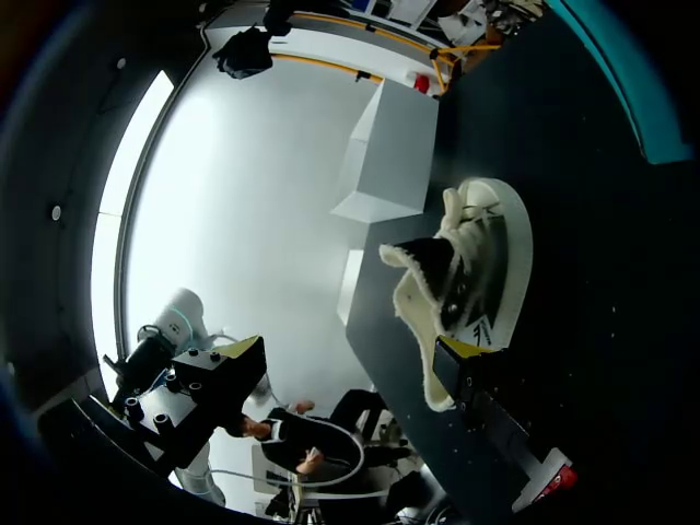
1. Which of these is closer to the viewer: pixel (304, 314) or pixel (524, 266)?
pixel (524, 266)
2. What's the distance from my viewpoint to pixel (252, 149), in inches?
57.0
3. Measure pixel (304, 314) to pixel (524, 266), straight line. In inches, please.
60.8
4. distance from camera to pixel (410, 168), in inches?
16.7
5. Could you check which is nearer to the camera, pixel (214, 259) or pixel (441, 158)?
pixel (441, 158)
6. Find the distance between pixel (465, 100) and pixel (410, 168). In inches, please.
7.4
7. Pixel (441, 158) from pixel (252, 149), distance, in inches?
59.8
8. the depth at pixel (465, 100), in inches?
12.6
